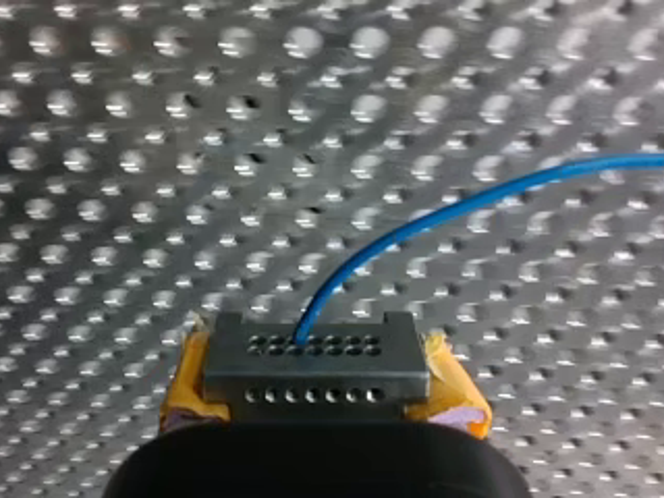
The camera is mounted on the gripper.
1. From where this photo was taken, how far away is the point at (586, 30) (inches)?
7.3 inches.
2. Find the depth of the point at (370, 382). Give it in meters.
0.115 meters.
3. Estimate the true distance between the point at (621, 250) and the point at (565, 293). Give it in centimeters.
2.5 centimeters.
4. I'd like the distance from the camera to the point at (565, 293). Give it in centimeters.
23.5 centimeters.
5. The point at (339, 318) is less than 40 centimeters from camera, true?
Yep.
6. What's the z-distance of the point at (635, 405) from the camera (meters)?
0.262 meters.
